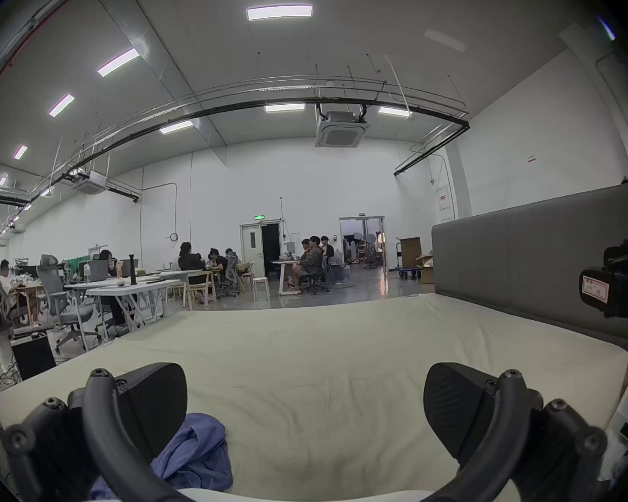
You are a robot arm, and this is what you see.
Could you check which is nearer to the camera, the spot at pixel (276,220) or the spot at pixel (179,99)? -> The spot at pixel (179,99).
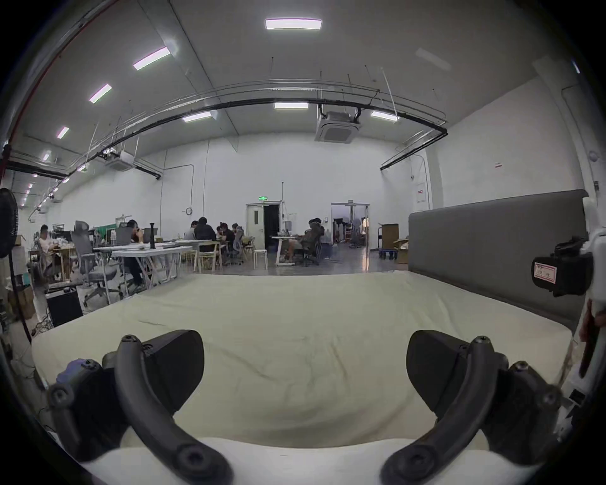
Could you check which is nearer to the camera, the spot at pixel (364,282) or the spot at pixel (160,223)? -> The spot at pixel (364,282).
